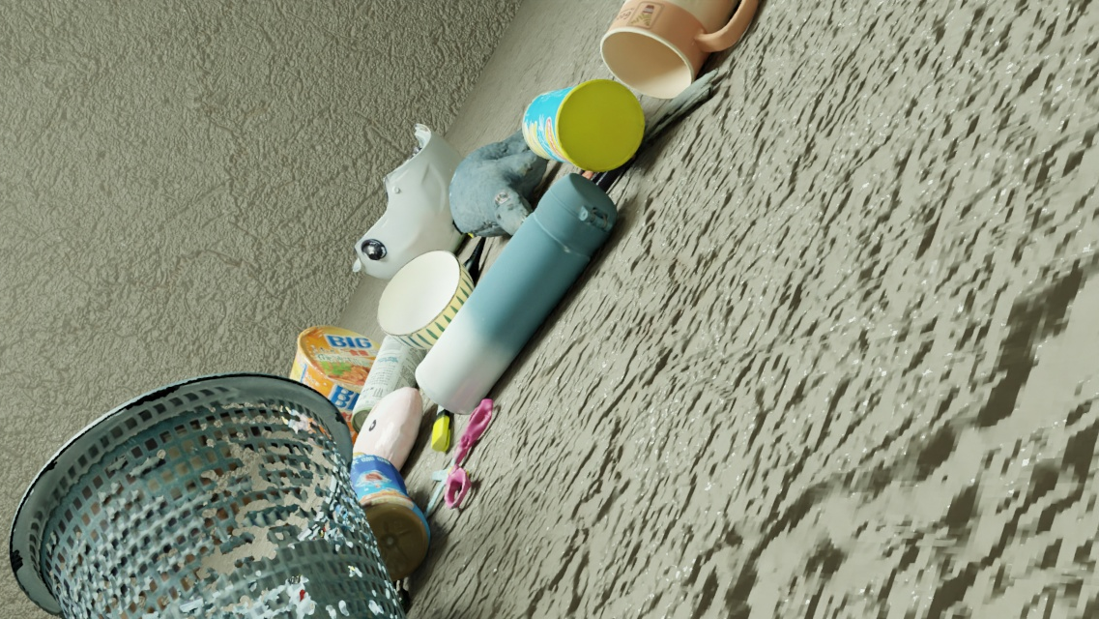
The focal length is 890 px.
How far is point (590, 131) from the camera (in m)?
0.761
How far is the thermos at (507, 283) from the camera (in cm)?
73.5
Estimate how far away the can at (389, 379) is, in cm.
107.1
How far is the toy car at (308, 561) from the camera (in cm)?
100.1
